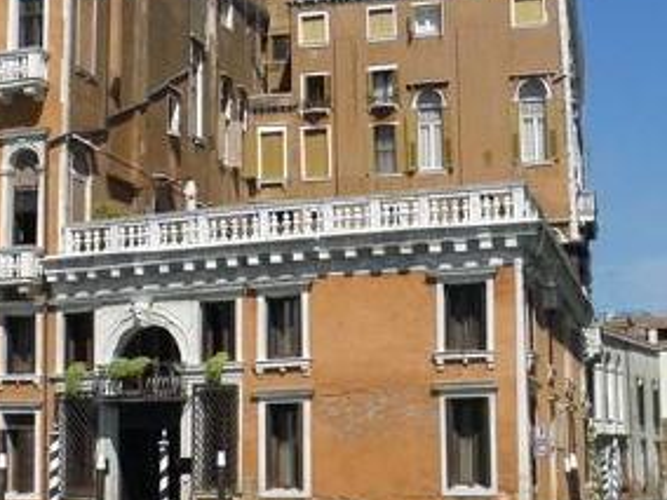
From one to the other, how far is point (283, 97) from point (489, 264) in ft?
49.3

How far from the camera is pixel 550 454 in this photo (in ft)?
96.5

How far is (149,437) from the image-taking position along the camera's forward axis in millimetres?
30239

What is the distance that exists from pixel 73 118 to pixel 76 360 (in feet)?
16.3

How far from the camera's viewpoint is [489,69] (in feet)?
123

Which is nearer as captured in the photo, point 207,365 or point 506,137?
point 207,365

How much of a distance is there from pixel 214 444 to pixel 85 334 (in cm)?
394

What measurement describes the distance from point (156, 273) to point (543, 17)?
13136 mm

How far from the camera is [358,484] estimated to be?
88.7 ft

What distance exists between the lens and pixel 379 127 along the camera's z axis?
126 feet

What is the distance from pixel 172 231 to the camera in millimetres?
29214

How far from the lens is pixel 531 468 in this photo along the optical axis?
87.9ft

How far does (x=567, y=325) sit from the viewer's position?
35359mm

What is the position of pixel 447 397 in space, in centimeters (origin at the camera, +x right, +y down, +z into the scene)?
(200, 260, 2671)

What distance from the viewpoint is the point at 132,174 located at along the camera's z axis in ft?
110

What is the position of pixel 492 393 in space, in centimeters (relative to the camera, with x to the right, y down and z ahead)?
(275, 248, 2640)

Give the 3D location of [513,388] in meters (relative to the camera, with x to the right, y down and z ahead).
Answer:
(3.10, 2.40, 26.32)

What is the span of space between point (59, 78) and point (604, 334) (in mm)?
34544

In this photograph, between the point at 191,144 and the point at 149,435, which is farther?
the point at 191,144

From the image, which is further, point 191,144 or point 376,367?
point 191,144

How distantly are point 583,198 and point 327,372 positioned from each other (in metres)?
12.3
